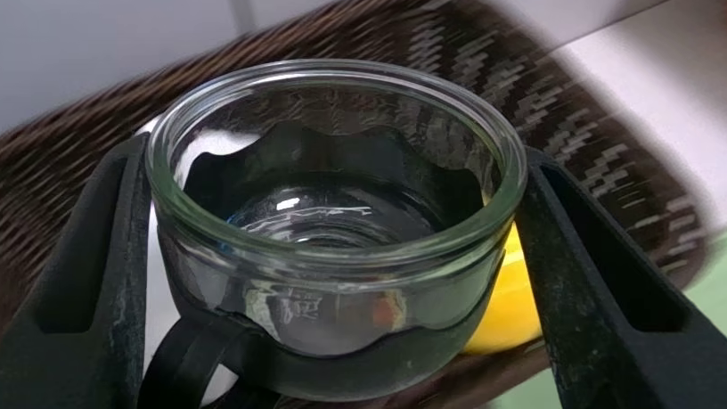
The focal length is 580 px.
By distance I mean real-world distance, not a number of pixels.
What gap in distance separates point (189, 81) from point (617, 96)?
27.7 cm

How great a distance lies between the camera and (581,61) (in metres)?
0.414

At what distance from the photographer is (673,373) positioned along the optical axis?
0.079 metres

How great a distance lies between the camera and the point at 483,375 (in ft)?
0.655

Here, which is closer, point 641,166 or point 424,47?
point 641,166

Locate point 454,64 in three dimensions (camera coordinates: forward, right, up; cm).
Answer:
(32.6, 5.0, 7.8)

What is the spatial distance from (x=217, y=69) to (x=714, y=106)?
1.005 feet

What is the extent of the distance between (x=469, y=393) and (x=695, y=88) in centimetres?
29.6

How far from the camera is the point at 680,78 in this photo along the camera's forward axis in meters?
0.399

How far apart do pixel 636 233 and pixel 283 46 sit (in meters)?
0.180

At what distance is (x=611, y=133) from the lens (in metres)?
0.262

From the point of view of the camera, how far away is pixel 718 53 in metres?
0.409

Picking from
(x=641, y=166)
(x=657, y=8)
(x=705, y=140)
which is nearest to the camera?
(x=641, y=166)

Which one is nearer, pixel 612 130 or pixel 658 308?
pixel 658 308

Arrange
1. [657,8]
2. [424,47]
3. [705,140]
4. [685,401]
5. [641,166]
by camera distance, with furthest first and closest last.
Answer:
1. [657,8]
2. [705,140]
3. [424,47]
4. [641,166]
5. [685,401]

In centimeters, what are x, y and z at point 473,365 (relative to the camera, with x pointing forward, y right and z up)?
(20.1, 3.5, -5.3)

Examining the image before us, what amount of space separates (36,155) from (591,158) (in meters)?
0.263

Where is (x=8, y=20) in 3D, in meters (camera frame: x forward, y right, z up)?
(0.226, -0.154, 0.080)

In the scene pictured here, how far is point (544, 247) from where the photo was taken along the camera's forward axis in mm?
110

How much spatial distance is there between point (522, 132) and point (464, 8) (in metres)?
0.072

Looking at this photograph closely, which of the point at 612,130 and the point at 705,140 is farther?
the point at 705,140

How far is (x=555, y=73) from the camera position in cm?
28.0

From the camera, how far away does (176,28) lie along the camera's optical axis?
270 mm
